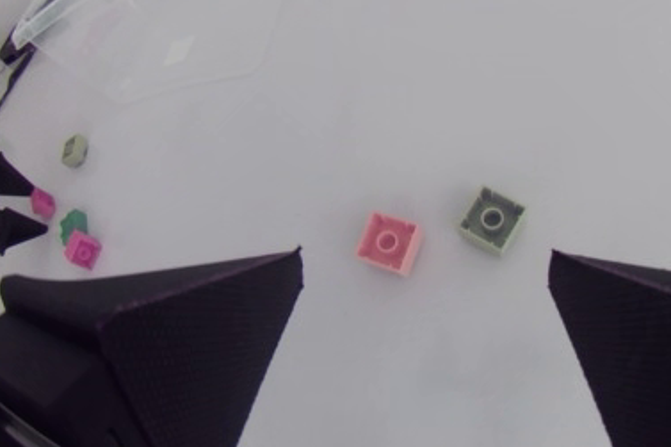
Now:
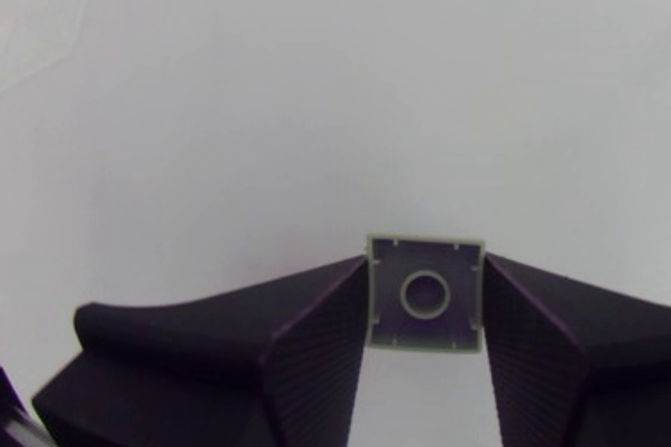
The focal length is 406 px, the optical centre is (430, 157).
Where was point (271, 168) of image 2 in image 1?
[396, 154]
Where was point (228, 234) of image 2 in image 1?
[363, 187]
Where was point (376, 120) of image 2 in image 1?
[460, 135]
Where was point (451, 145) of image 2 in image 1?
[499, 152]
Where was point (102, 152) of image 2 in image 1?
[280, 134]
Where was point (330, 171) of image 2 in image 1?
[430, 159]
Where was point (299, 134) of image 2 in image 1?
[415, 138]
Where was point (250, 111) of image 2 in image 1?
[387, 123]
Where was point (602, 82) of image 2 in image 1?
[596, 126]
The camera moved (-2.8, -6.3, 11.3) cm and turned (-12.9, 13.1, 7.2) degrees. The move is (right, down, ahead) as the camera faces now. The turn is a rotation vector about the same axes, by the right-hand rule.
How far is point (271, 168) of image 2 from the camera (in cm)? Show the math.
In image 1: (396, 154)
Lens distortion: too large to triangulate
Depth by eye ≈ 15.7 cm
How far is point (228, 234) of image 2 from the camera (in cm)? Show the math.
In image 1: (363, 187)
Lens distortion: too large to triangulate
Depth by eye ≈ 15.0 cm
